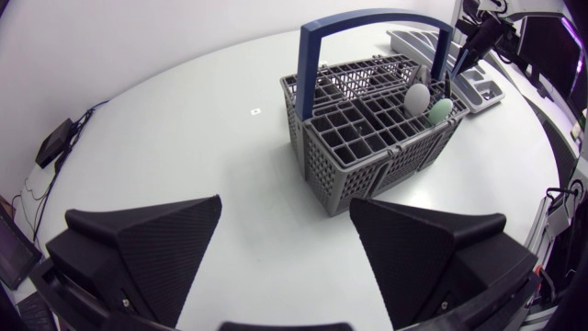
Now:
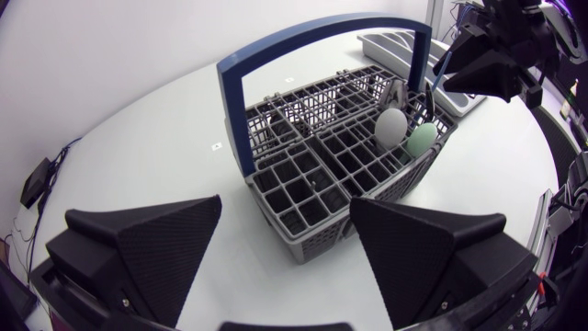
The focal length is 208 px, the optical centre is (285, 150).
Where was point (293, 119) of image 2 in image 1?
[338, 85]
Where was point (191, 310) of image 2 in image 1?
[220, 258]
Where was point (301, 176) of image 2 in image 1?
[349, 123]
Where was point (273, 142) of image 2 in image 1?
[325, 99]
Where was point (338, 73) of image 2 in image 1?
[374, 56]
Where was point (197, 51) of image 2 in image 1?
[234, 28]
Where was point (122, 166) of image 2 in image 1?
[156, 125]
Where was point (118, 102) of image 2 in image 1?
[151, 69]
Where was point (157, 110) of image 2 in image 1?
[194, 78]
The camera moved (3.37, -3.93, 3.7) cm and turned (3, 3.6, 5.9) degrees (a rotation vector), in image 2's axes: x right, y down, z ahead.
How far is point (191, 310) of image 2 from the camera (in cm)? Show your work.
Match in image 1: (220, 258)
Lens distortion: too large to triangulate
Depth by eye ≈ 18.2 cm
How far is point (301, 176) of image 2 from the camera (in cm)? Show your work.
Match in image 1: (349, 123)
Lens distortion: small
Corrected for the turn = (349, 123) rotated by (-3, -3.6, -5.9) degrees = (332, 129)
Parallax in y = 129 − 176 = -47 px
Pixels from centre = 129 − 150 = -21 px
Depth = (focal length × move down − pixels from centre × move ahead) / parallax = (208 × (-3.93) − (-21) × 3.7) / (-47) = (-817.44 − (-77.7)) / (-47) = -739.74 / (-47) = 15.7 cm
